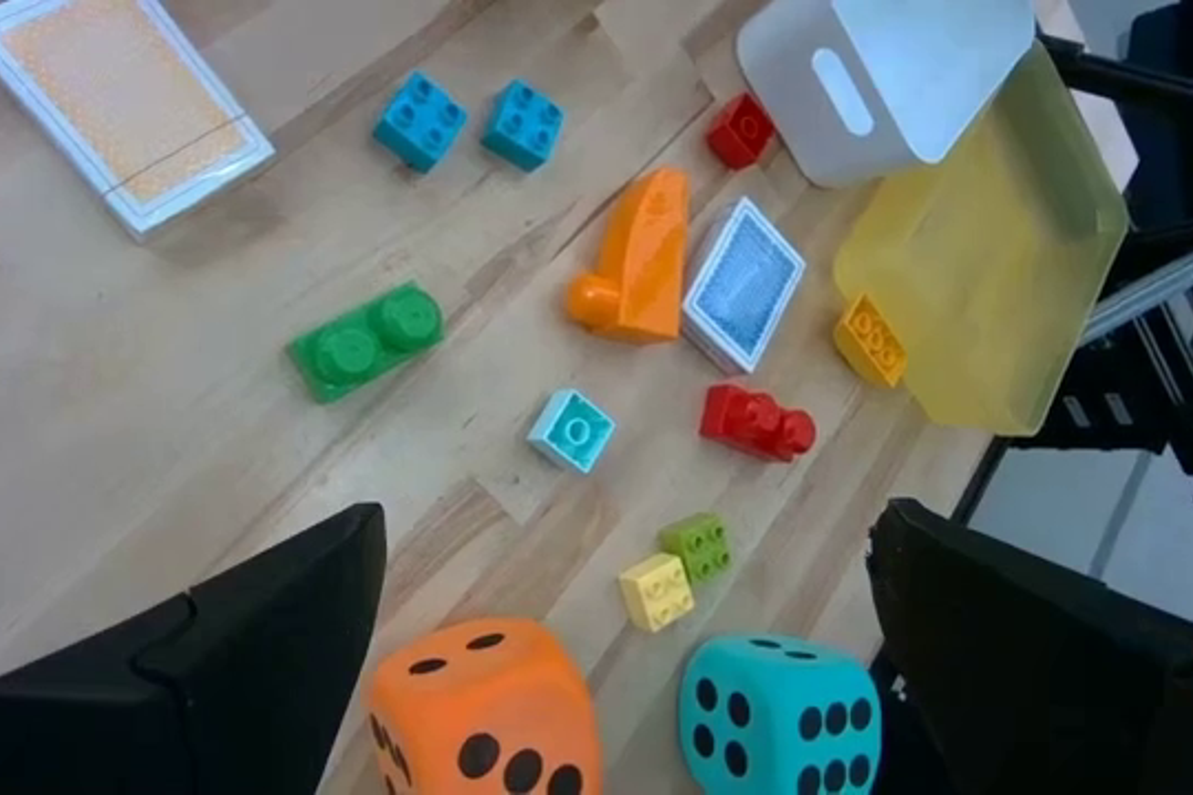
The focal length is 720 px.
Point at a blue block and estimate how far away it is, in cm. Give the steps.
Location: (418, 124)
Endpoints: (398, 155), (443, 92)
Span in pixels = √((443 − 398)² + (155 − 92)²) = 77 px
Physical span ≈ 3.7 cm
Depth = focal length × physical span ÷ span in pixels = 720 × 3.7 ÷ 77 = 34.6 cm
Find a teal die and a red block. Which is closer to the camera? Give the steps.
Teal die: pixel (778, 703), depth ≈ 35.7 cm
Red block: pixel (747, 422), depth ≈ 41.5 cm
Comparison: 35.7 < 41.5
Closer: teal die
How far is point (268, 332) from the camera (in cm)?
31.9
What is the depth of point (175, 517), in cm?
29.8
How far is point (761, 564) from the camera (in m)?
0.457
